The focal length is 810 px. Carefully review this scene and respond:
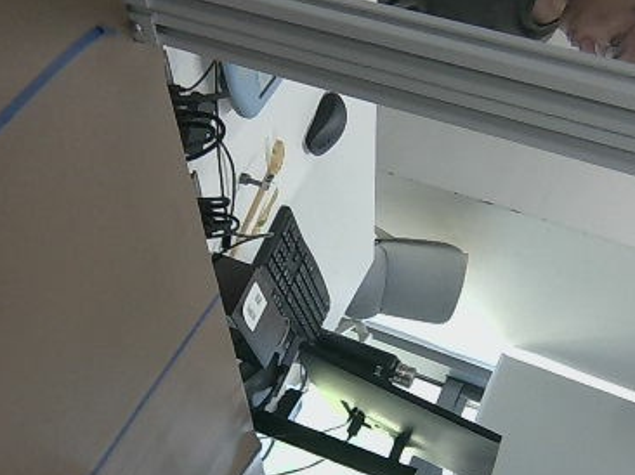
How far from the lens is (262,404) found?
4.629ft

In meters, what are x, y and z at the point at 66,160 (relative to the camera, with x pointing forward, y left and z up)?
(0.602, 0.185, 0.056)

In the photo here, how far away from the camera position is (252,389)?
4.371ft

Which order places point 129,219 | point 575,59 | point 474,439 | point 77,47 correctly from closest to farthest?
point 575,59, point 77,47, point 129,219, point 474,439

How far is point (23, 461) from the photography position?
66.4 centimetres

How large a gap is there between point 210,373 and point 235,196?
0.900 feet

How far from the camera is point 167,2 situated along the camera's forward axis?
0.583m

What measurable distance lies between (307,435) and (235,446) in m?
0.243

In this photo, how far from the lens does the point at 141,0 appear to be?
59.0cm

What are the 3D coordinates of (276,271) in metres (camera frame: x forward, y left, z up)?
(1.314, 0.066, -0.055)

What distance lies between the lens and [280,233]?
50.49 inches

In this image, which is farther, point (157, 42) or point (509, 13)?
point (509, 13)

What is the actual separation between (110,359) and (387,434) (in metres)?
0.724

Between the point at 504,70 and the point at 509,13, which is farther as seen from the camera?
the point at 509,13

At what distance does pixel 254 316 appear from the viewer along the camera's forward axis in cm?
115.0

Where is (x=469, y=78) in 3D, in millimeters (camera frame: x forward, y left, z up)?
(513, -94, 98)

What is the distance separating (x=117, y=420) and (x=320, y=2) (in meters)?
0.464

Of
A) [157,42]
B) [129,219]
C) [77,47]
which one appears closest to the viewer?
[77,47]

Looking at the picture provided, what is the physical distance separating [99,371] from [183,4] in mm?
343

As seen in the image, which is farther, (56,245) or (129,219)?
(129,219)

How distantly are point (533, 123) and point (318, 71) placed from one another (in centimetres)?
15.1

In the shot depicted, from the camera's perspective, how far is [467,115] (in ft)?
1.759

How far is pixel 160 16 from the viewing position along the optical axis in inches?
23.51
